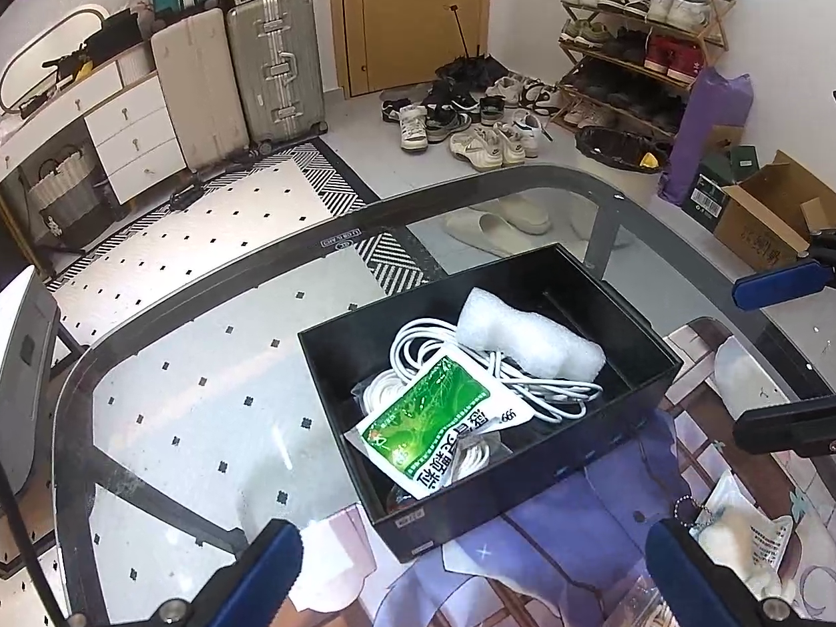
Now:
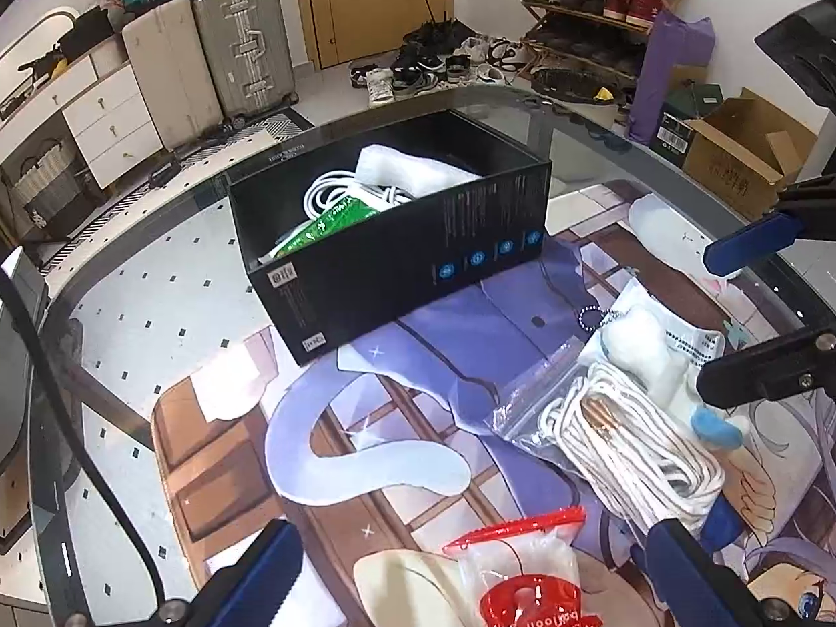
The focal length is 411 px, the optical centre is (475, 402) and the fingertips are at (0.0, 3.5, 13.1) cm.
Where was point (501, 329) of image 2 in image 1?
[605, 527]
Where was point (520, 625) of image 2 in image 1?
out of view
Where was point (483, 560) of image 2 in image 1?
out of view
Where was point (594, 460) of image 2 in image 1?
out of view
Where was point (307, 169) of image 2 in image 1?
[395, 309]
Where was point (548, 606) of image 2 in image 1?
out of view
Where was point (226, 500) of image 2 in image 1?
out of view
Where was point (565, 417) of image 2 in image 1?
out of view
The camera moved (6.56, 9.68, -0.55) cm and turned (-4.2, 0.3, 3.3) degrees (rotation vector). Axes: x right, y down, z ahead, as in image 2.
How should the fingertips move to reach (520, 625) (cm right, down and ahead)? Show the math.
Same point in image 1: out of view, so can't triangulate
Depth ≈ 14.6 cm
Right of the camera ≈ 1.8 cm
Down from the camera ≈ 8.9 cm
Offset = (right, down, depth) - fingertips = (1.8, 8.9, 14.6) - (0.0, 3.5, 13.1) = (1.8, 5.4, 1.5) cm
Between the fingers? no
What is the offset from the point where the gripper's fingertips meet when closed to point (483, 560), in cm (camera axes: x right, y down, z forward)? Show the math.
Same point in image 1: out of view, so can't triangulate
Depth ≈ 16.0 cm
Right of the camera ≈ 0.3 cm
Down from the camera ≈ 6.5 cm
Offset = (right, down, depth) - fingertips = (0.3, 6.5, 16.0) - (0.0, 3.5, 13.1) = (0.3, 3.0, 2.9) cm
Between the fingers? no
